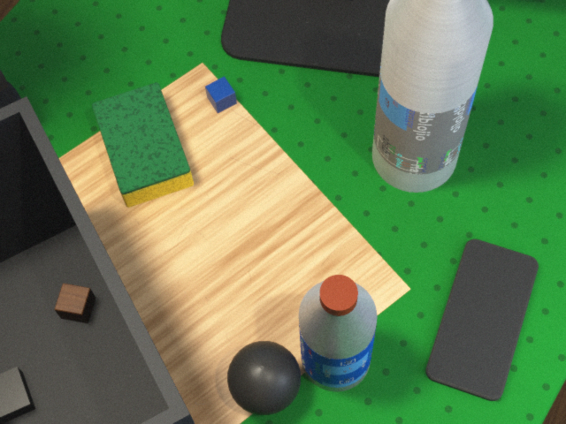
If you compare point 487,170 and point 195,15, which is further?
point 195,15

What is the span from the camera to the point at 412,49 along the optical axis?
2.532 ft

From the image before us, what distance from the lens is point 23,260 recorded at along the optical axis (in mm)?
961

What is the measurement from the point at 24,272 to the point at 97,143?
0.159 meters

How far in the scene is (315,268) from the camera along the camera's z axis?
0.949m

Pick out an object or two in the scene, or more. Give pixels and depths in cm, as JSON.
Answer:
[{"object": "sponge", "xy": [142, 145], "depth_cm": 97.4}, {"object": "ball", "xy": [263, 378], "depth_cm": 83.6}]

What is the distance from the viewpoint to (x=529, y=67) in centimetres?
104.1

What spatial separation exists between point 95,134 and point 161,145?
93 millimetres

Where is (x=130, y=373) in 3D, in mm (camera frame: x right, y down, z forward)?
(-144, 152, 907)

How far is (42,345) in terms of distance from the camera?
0.922 metres

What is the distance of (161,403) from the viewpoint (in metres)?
0.894

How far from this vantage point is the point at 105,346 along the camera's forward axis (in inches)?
36.19

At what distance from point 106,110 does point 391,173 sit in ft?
0.982

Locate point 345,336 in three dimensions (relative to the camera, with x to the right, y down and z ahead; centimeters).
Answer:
(5.0, 10.1, 77.5)

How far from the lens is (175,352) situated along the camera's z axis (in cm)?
91.7

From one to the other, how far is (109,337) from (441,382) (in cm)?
31.7

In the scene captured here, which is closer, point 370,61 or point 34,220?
point 34,220

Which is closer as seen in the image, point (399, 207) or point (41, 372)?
point (41, 372)
